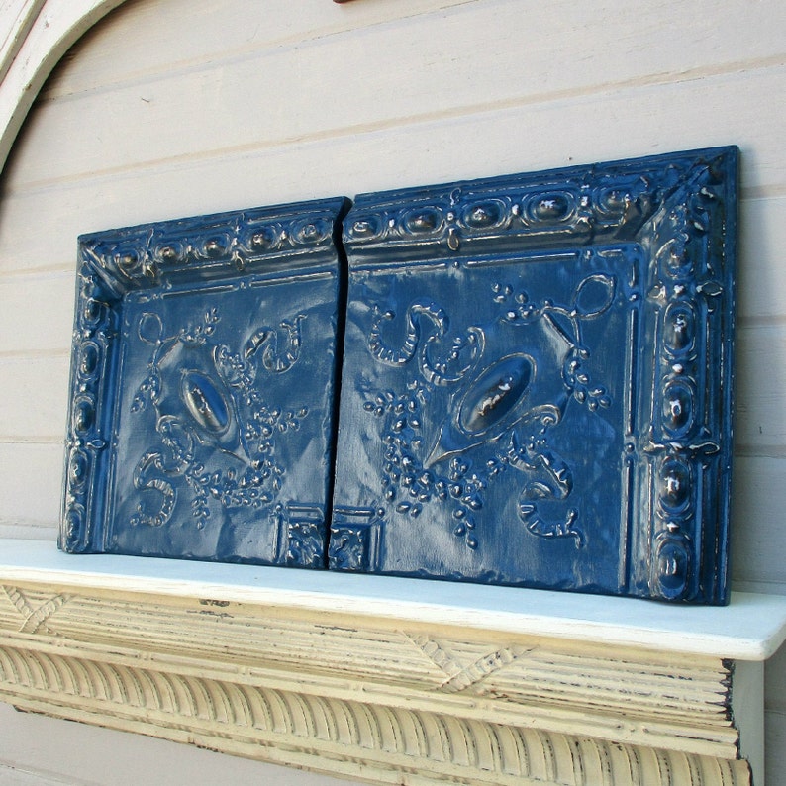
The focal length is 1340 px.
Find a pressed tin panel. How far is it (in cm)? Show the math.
Pixel: (206, 386)
Endpoints: (176, 555), (236, 214)
Span in pixels = sqrt((236 - 176)^2 + (555 - 214)^2) = 346 px
True span ≈ 43.0 cm
Distance = focal length * true span / span in pixels = 1340 * 43.0 / 346 = 166.5 cm
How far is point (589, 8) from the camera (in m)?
1.536
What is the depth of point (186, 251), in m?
1.691
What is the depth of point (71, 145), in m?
1.886
